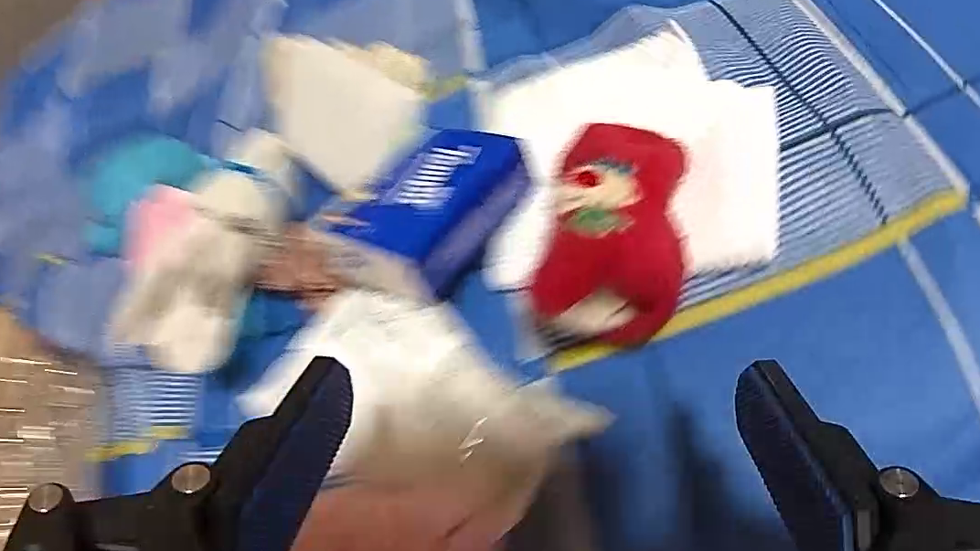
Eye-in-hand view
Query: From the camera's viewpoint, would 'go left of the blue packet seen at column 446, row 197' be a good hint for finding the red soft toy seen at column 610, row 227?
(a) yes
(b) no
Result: b
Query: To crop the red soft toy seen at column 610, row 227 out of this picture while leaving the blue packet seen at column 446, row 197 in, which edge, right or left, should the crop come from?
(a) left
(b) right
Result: b
